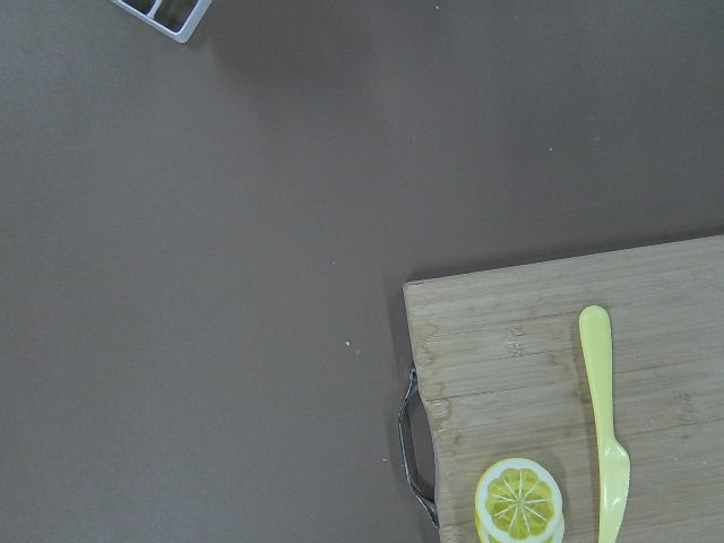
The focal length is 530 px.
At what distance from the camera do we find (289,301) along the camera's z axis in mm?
381

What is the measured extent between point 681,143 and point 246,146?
32.1cm

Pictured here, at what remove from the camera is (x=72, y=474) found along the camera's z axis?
1.235 feet

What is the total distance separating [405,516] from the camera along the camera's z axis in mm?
382

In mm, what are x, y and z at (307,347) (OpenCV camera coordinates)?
(-40, 53, 381)

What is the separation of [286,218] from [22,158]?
0.639 ft

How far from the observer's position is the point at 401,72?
1.260 feet

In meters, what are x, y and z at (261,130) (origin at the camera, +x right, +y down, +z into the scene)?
(-0.073, -0.104, 0.382)

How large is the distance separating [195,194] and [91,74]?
115mm

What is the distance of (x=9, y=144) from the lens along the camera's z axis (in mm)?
377

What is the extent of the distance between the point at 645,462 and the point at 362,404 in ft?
0.670

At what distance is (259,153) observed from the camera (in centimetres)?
38.1

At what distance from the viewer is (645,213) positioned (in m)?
0.388

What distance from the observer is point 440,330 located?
36.9cm

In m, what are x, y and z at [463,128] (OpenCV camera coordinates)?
(0.074, -0.107, 0.385)

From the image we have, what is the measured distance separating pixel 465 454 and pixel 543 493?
5.7 centimetres

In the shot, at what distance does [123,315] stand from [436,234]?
23.3 cm

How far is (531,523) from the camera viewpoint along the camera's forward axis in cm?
35.2
